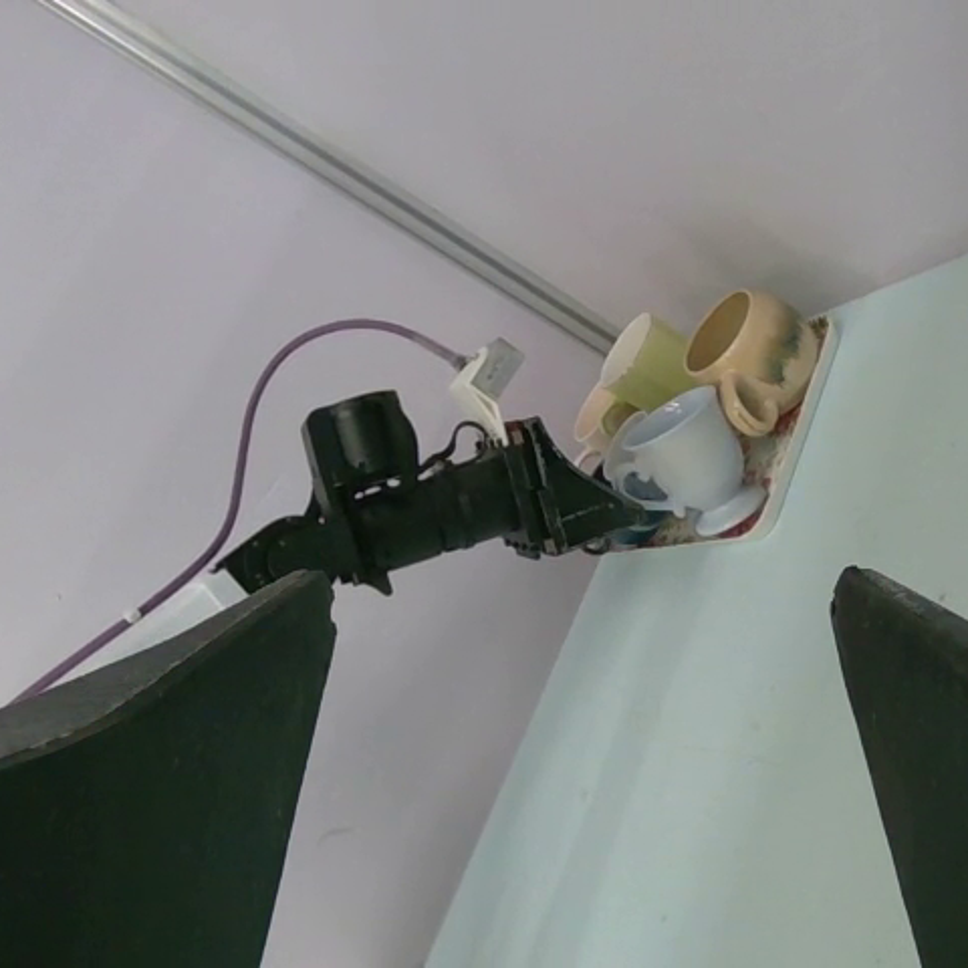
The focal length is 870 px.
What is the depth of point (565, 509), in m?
0.63
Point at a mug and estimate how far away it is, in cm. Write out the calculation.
Pixel: (646, 378)
Edges: (629, 403), (677, 331)
Apparent size = √((677 − 629)² + (403 − 331)²) = 87 px
Physical size ≈ 8.0 cm
Distance from the camera = focal length × physical size / apparent size = 870 × 8.0 / 87 = 80.0 cm
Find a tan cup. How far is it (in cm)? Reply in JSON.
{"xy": [753, 347], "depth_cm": 68.9}
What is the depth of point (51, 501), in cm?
79.1
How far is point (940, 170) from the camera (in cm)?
58.9
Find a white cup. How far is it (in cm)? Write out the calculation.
Pixel: (676, 444)
Edges: (650, 411), (712, 536)
Apparent size = √((712 − 650)² + (536 − 411)²) = 140 px
Physical size ≈ 11.7 cm
Distance from the camera = focal length × physical size / apparent size = 870 × 11.7 / 140 = 72.7 cm
